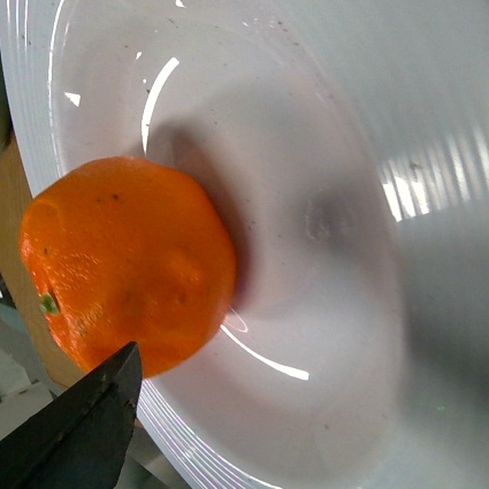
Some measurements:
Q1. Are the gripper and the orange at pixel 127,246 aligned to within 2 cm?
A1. no

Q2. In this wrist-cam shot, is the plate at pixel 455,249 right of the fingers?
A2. yes

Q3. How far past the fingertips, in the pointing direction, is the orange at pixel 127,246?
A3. About 0.038 m.

